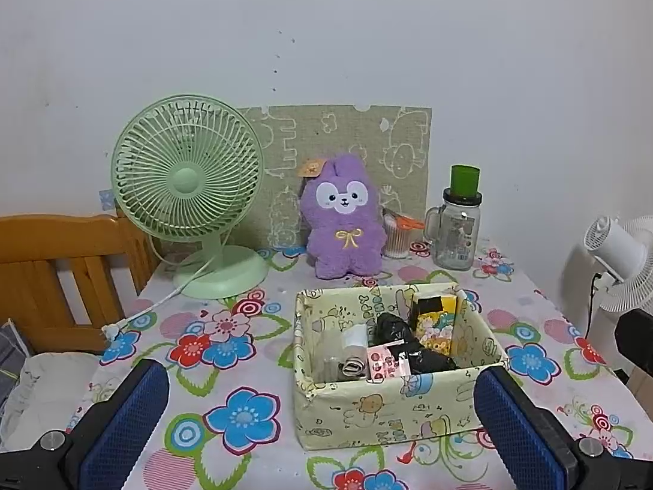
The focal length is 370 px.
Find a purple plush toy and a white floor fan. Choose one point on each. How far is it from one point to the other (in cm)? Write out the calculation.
Purple plush toy: pixel (343, 222), depth ≈ 62.1 cm
White floor fan: pixel (633, 264), depth ≈ 62.4 cm
Difference across the image ≈ 69.0 cm
Depth difference = 62.4 - 62.1 = 0.3 cm
Total distance = √(difference across the image² + depth difference²) = √(69.0² + 0.3²) = 69.0 cm
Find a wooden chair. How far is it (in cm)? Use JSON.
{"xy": [27, 270], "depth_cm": 69.2}
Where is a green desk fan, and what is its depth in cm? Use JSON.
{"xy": [189, 192], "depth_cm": 46.5}
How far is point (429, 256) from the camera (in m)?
0.706
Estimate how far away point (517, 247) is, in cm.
80.6
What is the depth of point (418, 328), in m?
0.406
